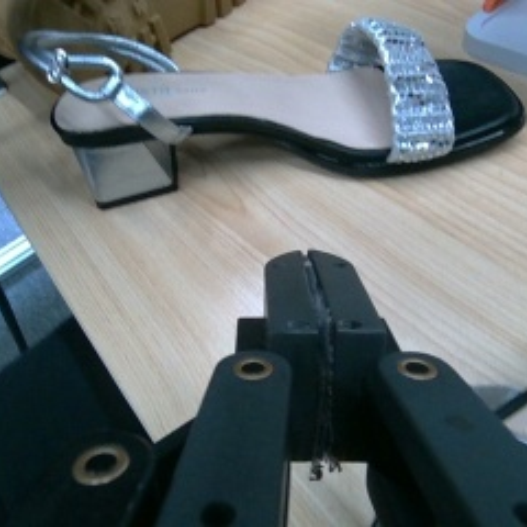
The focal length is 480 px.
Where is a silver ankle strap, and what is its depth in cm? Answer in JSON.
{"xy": [40, 45], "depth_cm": 23.6}
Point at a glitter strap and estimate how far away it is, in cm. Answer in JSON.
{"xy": [380, 45], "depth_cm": 23.9}
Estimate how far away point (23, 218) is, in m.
0.279
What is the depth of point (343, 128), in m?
0.253
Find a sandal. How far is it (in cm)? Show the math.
Location: (418, 106)
Edges: (54, 119), (517, 100)
Size in the image = √((517 − 54)² + (119 − 100)²) = 463 px
Real size ≈ 23.7 cm
Distance from the camera = focal length × real size / size in the image = 480 × 23.7 / 463 = 24.6 cm
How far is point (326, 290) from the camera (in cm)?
9.2
